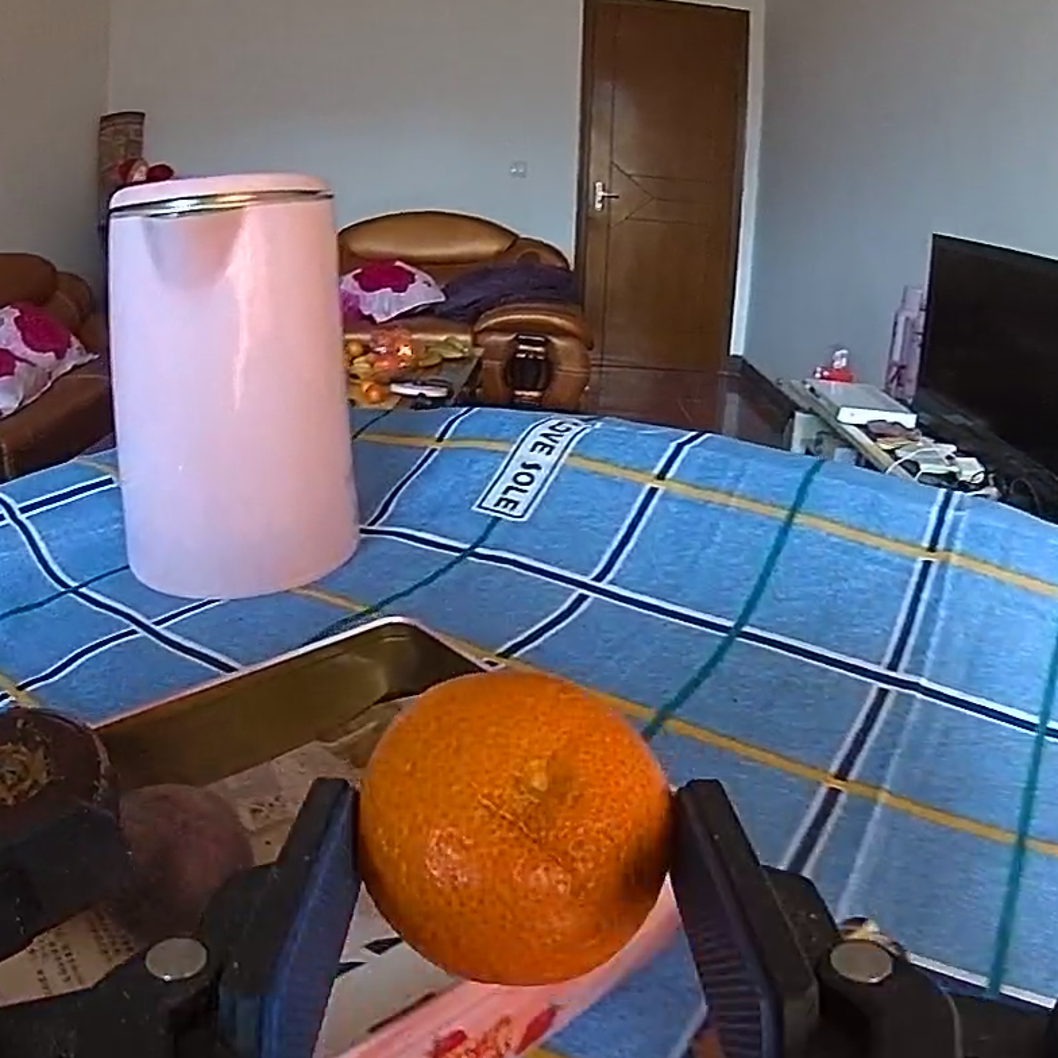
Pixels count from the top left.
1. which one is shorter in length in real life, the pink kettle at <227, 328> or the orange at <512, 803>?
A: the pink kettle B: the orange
B
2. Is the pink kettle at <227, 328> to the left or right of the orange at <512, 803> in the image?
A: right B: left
B
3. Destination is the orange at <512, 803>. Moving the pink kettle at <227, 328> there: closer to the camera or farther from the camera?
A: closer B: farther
A
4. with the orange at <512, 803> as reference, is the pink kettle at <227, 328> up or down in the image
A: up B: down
A
